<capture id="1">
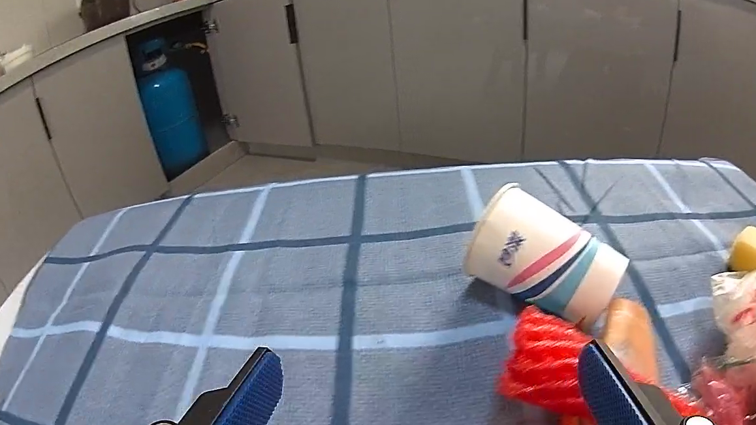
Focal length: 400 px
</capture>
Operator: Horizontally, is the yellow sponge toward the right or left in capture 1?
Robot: Right
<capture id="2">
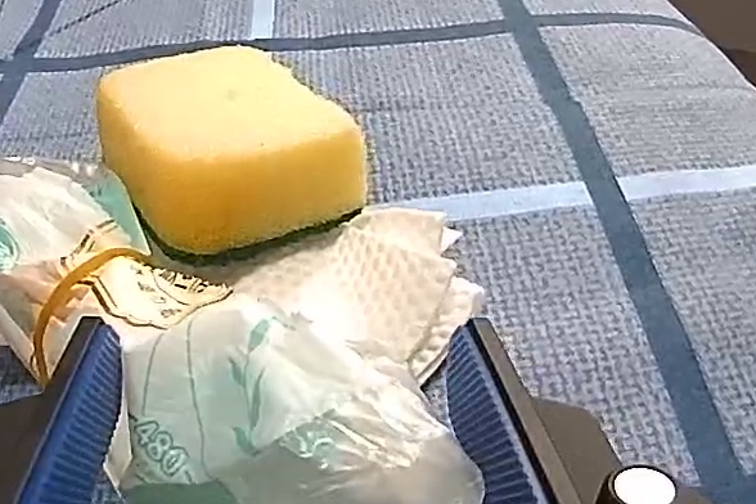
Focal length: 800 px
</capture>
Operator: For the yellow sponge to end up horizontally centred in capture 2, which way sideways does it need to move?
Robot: Right
